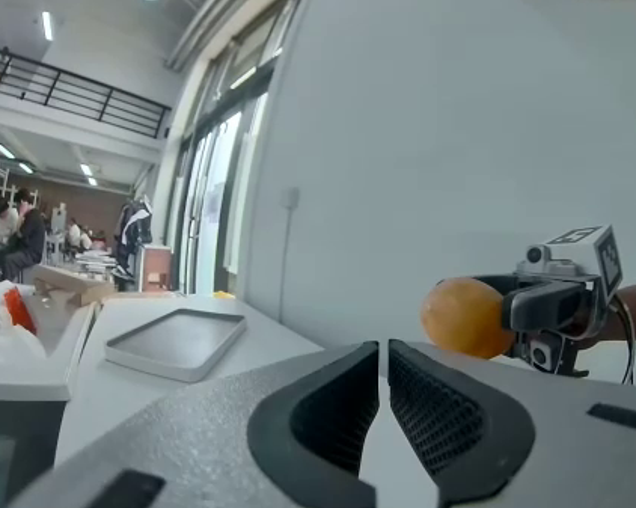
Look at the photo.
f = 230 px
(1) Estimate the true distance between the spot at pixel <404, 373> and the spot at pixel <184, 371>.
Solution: 500 mm
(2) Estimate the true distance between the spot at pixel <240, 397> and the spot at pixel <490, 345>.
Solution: 158 mm
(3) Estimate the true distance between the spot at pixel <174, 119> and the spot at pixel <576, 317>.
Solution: 5521 mm
